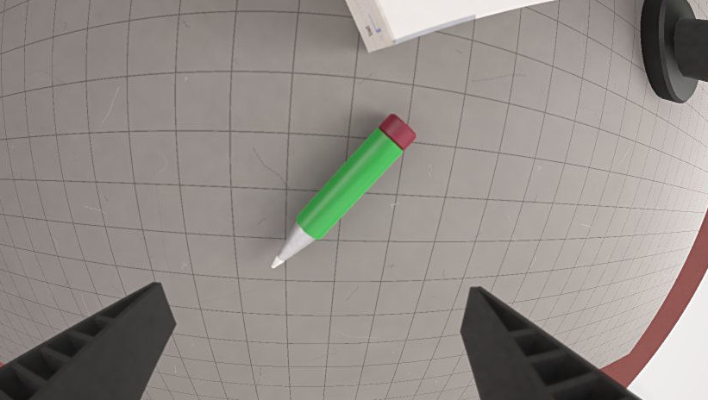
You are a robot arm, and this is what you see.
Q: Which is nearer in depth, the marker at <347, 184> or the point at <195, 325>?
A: the marker at <347, 184>
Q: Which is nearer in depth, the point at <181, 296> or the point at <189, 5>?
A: the point at <189, 5>
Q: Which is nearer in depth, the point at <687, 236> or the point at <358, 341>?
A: the point at <358, 341>
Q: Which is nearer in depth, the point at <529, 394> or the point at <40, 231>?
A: the point at <529, 394>
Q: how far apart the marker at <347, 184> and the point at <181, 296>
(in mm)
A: around 122 mm
